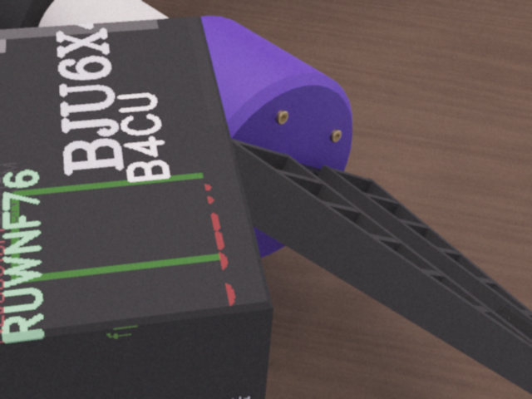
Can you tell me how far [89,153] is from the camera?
0.15 metres

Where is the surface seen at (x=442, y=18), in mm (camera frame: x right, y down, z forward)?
(105, -107, 538)

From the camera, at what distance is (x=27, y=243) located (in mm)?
137

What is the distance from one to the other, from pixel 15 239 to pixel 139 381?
0.03 m

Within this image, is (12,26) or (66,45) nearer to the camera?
(66,45)

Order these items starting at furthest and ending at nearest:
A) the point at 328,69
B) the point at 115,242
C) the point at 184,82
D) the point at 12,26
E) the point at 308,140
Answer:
1. the point at 328,69
2. the point at 12,26
3. the point at 308,140
4. the point at 184,82
5. the point at 115,242

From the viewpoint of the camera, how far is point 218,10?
53.2cm

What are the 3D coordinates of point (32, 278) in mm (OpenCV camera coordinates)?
(-34, 12, 132)

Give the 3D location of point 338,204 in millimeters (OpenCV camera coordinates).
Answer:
(23, 2, 282)

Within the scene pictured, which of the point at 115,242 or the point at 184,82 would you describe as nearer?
the point at 115,242

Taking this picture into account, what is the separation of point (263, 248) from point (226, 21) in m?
0.09

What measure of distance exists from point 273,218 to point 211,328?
146 mm

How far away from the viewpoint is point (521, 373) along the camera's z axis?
24.6cm

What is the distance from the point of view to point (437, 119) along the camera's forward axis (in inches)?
18.62

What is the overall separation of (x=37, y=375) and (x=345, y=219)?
148mm

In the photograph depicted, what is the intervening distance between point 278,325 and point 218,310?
0.813ft

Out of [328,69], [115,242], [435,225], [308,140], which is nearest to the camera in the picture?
[115,242]

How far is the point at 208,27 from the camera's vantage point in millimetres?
331

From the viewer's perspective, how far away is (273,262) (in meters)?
0.40

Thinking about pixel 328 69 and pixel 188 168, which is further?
pixel 328 69

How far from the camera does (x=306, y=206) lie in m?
0.27

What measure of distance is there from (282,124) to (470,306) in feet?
0.32

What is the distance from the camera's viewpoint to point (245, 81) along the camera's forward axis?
0.999ft
